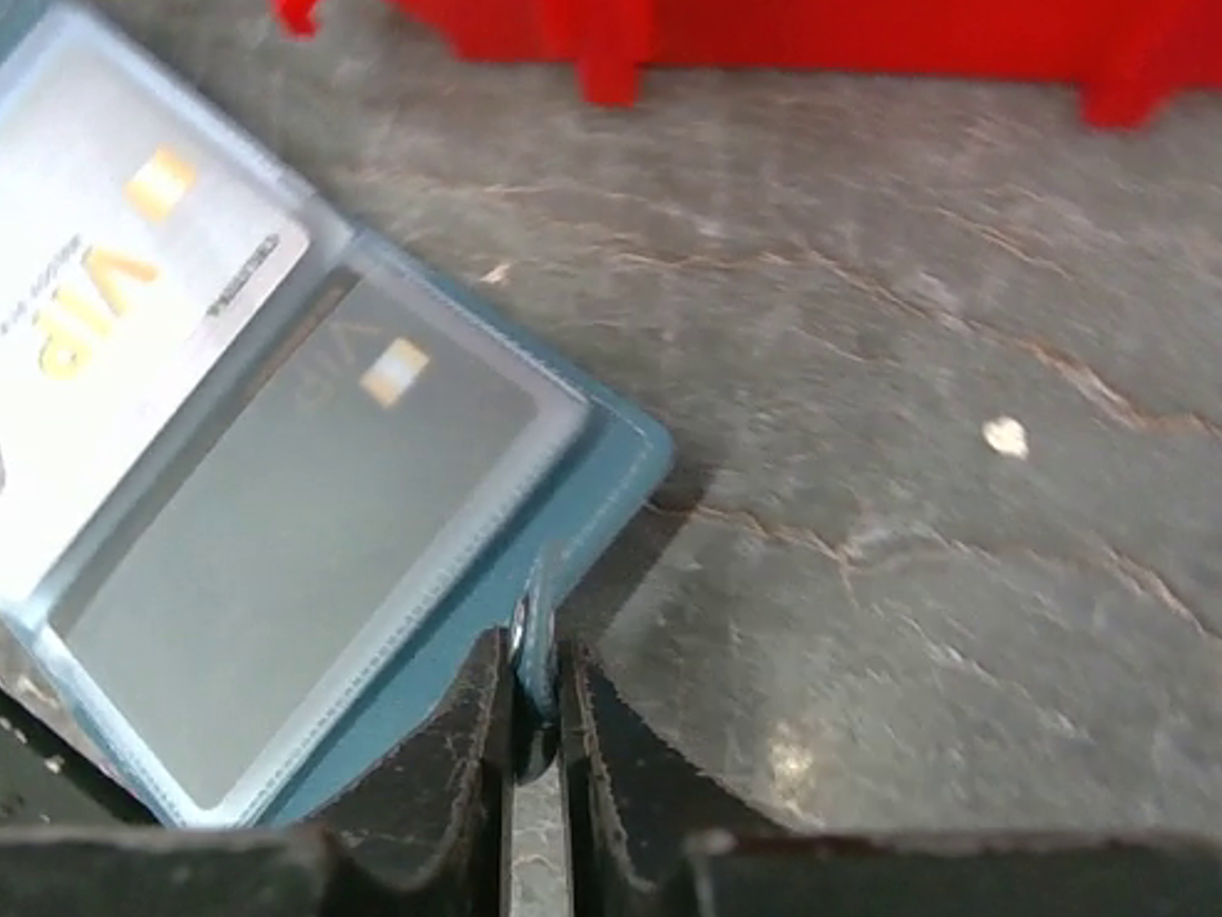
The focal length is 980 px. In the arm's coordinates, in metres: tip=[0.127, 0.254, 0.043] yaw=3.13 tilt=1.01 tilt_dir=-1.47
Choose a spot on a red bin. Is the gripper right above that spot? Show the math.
Red bin: at (1136, 23)
Where the gripper would land: (535, 657)
Offset right in the image ≈ 0.094 m
Offset up in the image ≈ 0.096 m
Image right, in the arm's axes = (cos(yaw), sin(yaw)) = (cos(3.13), sin(3.13)) = (-1.000, 0.012)
Image up, in the arm's axes = (-sin(yaw), cos(yaw)) = (-0.012, -1.000)
Move = offset right * image right + offset up * image up = 0.094 * (-1.000, 0.012) + 0.096 * (-0.012, -1.000) = (-0.095, -0.095) m
New position = tip + move = (0.127, 0.254) + (-0.095, -0.095) = (0.032, 0.159) m
Length of the move = sqrt((-0.095)^2 + (-0.095)^2) = 0.134 m
Lined up (within 0.02 m)? 0.134 >= 0.02, so no
